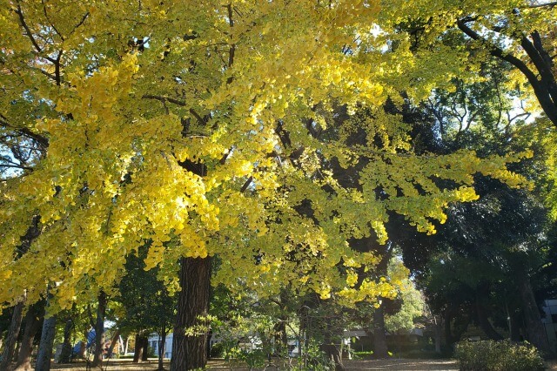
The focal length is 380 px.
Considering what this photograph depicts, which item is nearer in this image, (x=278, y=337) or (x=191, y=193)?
(x=191, y=193)

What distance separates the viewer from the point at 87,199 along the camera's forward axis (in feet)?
14.7

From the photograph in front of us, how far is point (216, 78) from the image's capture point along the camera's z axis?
5.36 meters

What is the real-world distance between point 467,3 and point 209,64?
5622mm

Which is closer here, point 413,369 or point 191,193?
point 191,193

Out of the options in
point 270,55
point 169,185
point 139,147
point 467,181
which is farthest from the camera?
point 467,181

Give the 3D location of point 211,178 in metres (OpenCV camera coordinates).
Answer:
(-0.61, -0.06, 3.43)

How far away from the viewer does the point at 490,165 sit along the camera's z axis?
4.58 metres

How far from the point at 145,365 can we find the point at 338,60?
2287 cm

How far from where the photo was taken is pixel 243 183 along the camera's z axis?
790cm

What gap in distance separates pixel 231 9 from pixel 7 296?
4194 millimetres

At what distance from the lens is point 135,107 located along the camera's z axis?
181 inches

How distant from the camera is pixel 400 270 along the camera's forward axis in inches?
205

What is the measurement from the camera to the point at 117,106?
11.8 feet

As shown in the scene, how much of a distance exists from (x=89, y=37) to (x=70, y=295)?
3554 millimetres

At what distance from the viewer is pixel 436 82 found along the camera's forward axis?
296 inches

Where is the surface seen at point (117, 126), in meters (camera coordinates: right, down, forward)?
(-1.29, -0.47, 3.05)

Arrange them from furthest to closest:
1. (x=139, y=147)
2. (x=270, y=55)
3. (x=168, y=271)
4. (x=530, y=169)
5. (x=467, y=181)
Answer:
1. (x=530, y=169)
2. (x=168, y=271)
3. (x=467, y=181)
4. (x=139, y=147)
5. (x=270, y=55)

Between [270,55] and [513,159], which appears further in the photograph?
[513,159]

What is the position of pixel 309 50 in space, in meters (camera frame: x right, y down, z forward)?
(0.23, -1.00, 2.82)

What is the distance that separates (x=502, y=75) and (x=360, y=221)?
1265 cm

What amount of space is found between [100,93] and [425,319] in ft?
145

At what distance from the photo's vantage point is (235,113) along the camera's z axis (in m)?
3.70
